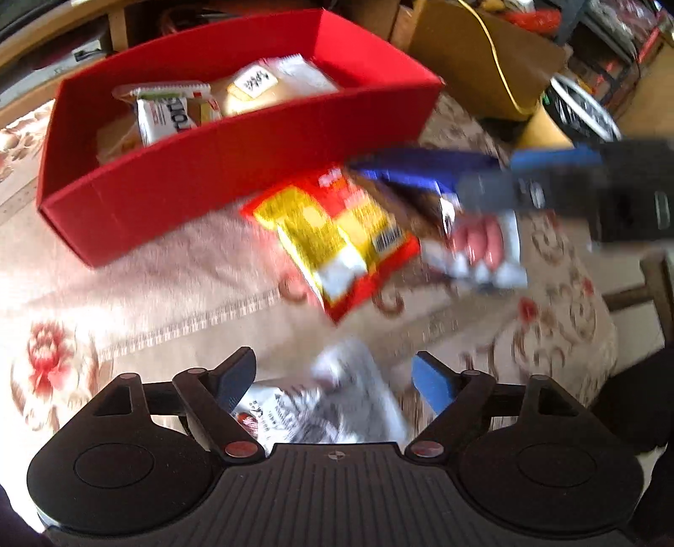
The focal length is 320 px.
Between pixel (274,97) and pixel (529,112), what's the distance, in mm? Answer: 692
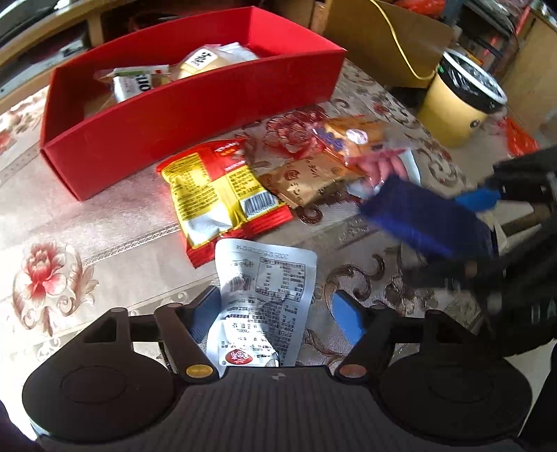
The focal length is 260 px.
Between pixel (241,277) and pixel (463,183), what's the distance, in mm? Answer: 272
